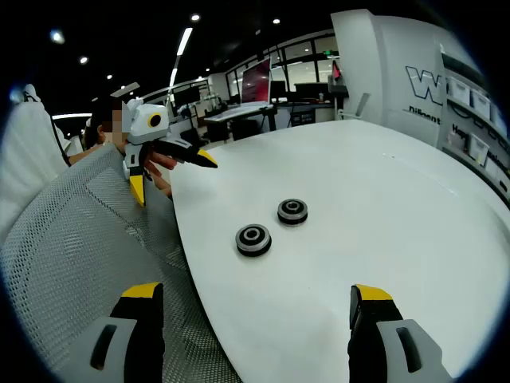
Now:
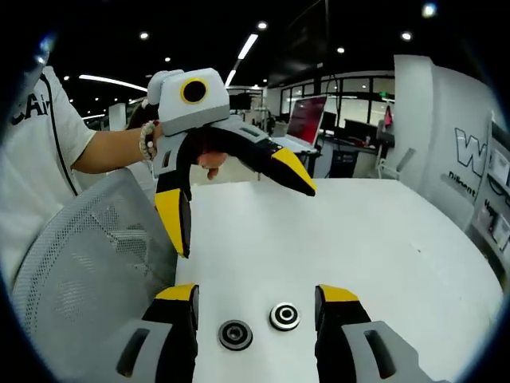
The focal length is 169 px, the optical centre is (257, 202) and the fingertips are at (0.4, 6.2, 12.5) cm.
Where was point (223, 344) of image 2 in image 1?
[242, 251]
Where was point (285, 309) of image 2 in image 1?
[290, 202]
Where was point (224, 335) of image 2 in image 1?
[241, 239]
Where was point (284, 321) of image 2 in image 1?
[292, 211]
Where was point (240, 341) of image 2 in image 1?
[259, 239]
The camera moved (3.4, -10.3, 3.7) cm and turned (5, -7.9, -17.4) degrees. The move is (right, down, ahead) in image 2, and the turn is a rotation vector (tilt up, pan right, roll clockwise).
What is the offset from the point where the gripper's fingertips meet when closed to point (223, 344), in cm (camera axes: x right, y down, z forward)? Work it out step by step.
Same point in image 1: (242, 251)
Lens distortion: too large to triangulate
Depth ≈ 15.1 cm
Right of the camera ≈ -4.2 cm
Down from the camera ≈ 17.5 cm
From the fingertips = (right, down, depth) - fingertips = (-4.2, 17.5, 15.1) - (0.4, 6.2, 12.5) = (-4.6, 11.3, 2.6) cm
Between the fingers? no
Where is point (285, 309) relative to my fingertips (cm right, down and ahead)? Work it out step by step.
Same point in image 1: (290, 202)
Lens distortion: too large to triangulate
Depth ≈ 19.1 cm
Right of the camera ≈ 3.8 cm
Down from the camera ≈ 14.3 cm
From the fingertips = (right, down, depth) - fingertips = (3.8, 14.3, 19.1) - (0.4, 6.2, 12.5) = (3.4, 8.1, 6.6) cm
Between the fingers? no
